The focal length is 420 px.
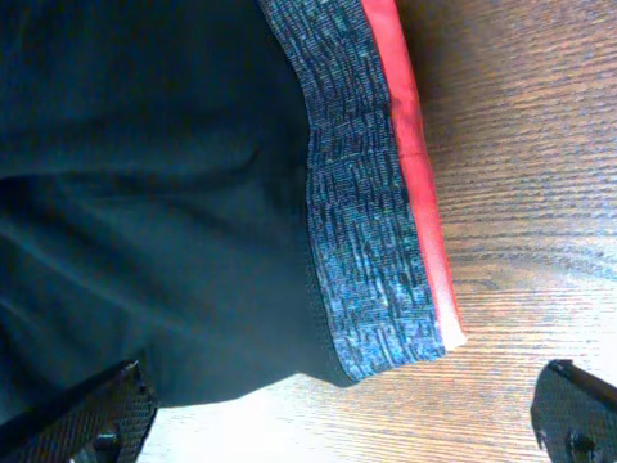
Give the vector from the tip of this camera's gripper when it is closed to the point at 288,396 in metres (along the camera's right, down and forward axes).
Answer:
(-0.018, 0.052, 0.125)

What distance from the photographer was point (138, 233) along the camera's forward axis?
8.00 inches

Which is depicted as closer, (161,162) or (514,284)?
(514,284)

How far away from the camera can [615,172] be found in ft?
0.42

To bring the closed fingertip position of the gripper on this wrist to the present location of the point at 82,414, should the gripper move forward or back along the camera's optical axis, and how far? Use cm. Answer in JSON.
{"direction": "back", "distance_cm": 1.9}

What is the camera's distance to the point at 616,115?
0.12 m

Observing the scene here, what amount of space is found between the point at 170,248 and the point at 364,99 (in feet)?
0.37

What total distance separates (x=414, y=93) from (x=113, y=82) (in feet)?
0.47

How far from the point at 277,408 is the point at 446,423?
90mm

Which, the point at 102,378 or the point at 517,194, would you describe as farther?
the point at 517,194

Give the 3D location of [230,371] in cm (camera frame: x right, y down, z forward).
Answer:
(-3.9, 7.2, 21.8)

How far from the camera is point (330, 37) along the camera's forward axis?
0.14 m

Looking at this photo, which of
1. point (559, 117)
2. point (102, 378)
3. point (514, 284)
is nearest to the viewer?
point (102, 378)

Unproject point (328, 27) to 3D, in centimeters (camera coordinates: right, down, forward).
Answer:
(0.7, -6.9, 14.0)

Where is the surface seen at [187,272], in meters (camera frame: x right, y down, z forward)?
(-0.055, 0.019, 0.196)

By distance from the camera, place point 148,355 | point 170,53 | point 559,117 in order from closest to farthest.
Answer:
point 559,117 < point 170,53 < point 148,355

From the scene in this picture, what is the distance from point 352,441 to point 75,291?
0.572 feet

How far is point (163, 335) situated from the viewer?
8.88 inches

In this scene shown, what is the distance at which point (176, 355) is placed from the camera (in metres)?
0.23

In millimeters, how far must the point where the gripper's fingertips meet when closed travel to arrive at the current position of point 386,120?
80

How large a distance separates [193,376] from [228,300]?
0.220 feet

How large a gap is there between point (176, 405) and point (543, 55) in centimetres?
24.5

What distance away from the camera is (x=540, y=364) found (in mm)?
156

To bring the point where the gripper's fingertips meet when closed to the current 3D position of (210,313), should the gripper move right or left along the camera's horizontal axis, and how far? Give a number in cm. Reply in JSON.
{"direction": "left", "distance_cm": 5.3}

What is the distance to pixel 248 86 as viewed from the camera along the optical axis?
17.0 cm

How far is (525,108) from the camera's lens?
0.444 feet

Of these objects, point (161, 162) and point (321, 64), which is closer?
point (321, 64)
